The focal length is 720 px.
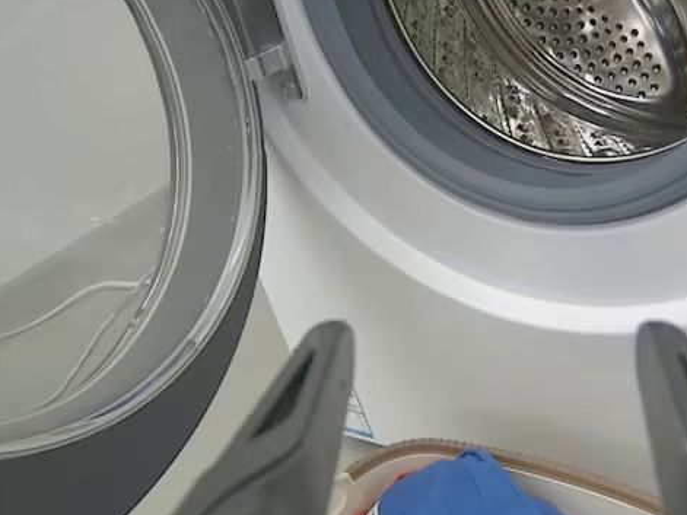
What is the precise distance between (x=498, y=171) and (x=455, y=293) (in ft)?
0.351

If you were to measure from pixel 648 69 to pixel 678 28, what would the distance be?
5.3 centimetres

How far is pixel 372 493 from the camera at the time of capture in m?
0.578

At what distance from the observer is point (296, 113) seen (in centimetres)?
59.0

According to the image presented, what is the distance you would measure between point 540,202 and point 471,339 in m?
0.142

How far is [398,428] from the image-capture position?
71.6 centimetres

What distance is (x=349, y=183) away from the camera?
1.956 feet

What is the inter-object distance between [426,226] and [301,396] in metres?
0.482

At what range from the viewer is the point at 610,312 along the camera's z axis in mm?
495

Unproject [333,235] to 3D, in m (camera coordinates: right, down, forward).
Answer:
(-0.008, -0.019, 0.618)

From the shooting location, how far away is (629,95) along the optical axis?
78.2cm

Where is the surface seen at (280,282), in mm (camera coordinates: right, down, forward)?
(-57, 23, 696)

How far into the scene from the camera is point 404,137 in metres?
0.543

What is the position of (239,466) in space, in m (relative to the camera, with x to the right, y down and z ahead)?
(-0.012, 0.024, 0.086)

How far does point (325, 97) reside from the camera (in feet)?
1.859

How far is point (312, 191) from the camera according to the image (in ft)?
1.990
